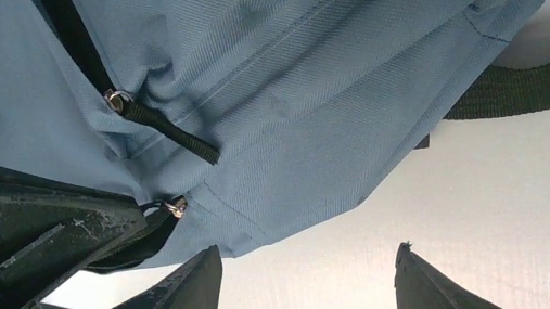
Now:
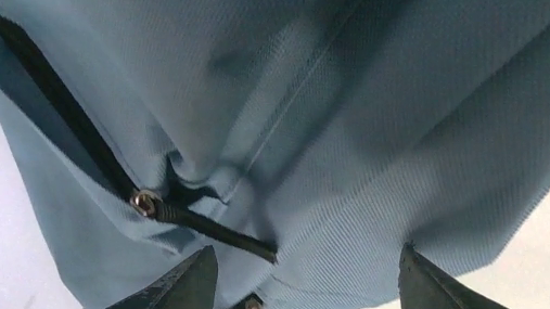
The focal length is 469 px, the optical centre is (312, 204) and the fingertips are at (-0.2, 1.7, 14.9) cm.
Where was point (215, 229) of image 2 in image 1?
[174, 132]
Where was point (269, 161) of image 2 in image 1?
[231, 93]
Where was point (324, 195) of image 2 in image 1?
[273, 118]
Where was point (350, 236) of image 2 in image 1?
[274, 159]
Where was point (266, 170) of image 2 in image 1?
[225, 100]
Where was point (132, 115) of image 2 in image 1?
[133, 33]
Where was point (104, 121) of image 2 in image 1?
[99, 33]
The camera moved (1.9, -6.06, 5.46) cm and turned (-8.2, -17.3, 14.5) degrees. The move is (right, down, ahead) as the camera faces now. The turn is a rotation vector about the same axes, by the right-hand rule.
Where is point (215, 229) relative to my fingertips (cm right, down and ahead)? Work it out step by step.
Match in image 1: (174, 132)
Lens distortion: small
With the camera's turn undone = (174, 132) rotated by (8.2, 17.3, -14.5) degrees = (295, 86)
Disparity in y = 86 − 229 = -143 px
Pixels from centre = 86 − 204 = -118 px
Depth = (focal length × move down − pixels from centre × move ahead) ÷ disparity = (469 × (-6.06) − (-118) × 5.46) ÷ (-143) = (-2842.14 − (-644.28)) ÷ (-143) = -2197.86 ÷ (-143) = 15.4 cm
Right of the camera = (x − centre x) × depth ÷ focal length = (215 − 312) × 15.4 ÷ 469 = -3.2 cm
Down from the camera = (y − centre y) × depth ÷ focal length = (229 − 204) × 15.4 ÷ 469 = 0.8 cm
Offset = (right, down, depth) − fingertips = (-3.2, 0.8, 15.4) − (-0.2, 1.7, 14.9) = (-3.0, -0.9, 0.5) cm
Between the fingers? maybe
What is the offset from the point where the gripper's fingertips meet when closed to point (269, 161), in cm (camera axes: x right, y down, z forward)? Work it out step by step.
Match in image 1: (231, 93)
Lens distortion: small
With the camera's turn undone = (231, 93) rotated by (8.2, 17.3, -14.5) degrees = (337, 29)
Disparity in y = 29 − 161 = -132 px
Pixels from centre = 29 − 204 = -175 px
Depth = (focal length × move down − pixels from centre × move ahead) ÷ disparity = (469 × (-6.06) − (-175) × 5.46) ÷ (-132) = (-2842.14 − (-955.5)) ÷ (-132) = -1886.64 ÷ (-132) = 14.3 cm
Right of the camera = (x − centre x) × depth ÷ focal length = (269 − 312) × 14.3 ÷ 469 = -1.3 cm
Down from the camera = (y − centre y) × depth ÷ focal length = (161 − 204) × 14.3 ÷ 469 = -1.3 cm
Offset = (right, down, depth) − fingertips = (-1.3, -1.3, 14.3) − (-0.2, 1.7, 14.9) = (-1.1, -3.0, -0.6) cm
Between the fingers? no
